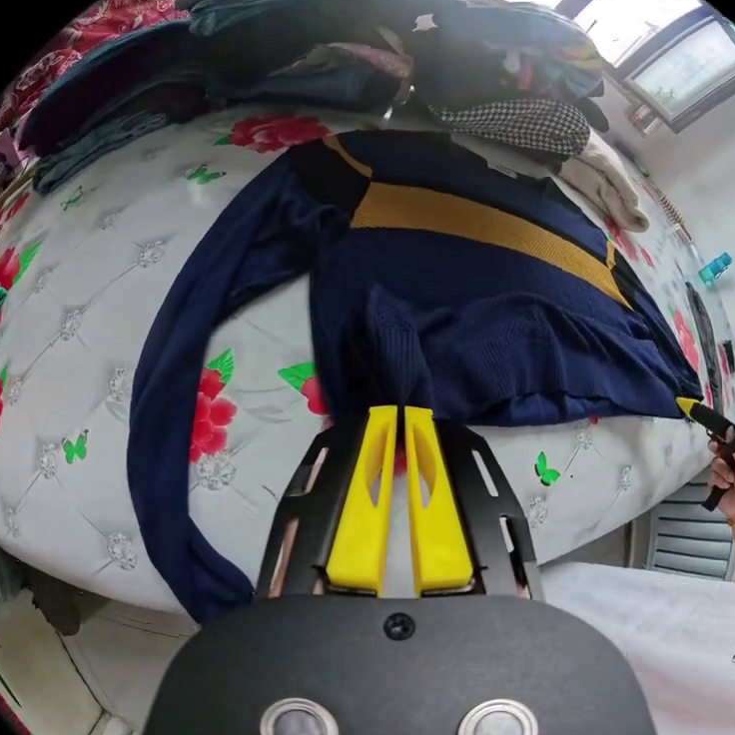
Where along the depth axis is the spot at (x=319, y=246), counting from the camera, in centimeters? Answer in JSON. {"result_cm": 26.1}
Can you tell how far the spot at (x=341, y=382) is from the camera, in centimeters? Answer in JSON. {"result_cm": 23.7}
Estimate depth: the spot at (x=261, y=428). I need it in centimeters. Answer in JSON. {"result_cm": 22.2}
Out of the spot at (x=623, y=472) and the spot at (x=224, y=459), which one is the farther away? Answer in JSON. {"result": "spot at (x=623, y=472)"}
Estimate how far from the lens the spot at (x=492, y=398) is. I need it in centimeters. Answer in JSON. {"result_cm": 25.3}
